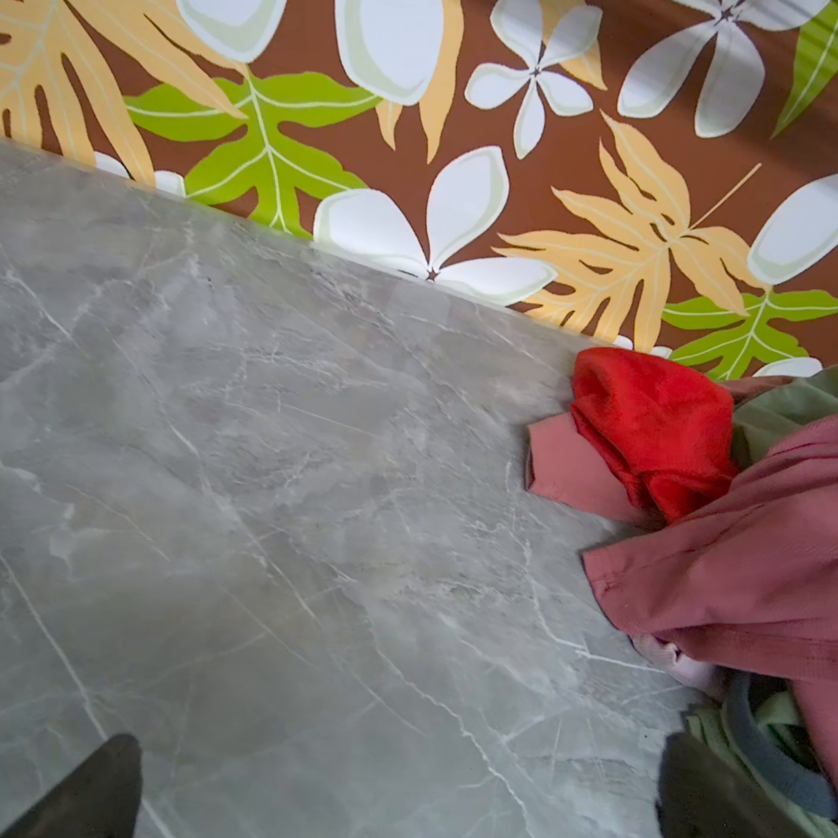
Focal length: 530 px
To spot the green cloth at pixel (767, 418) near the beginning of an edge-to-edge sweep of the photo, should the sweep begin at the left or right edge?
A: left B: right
B: right
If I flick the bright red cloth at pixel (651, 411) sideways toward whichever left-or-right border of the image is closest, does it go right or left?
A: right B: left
A: right
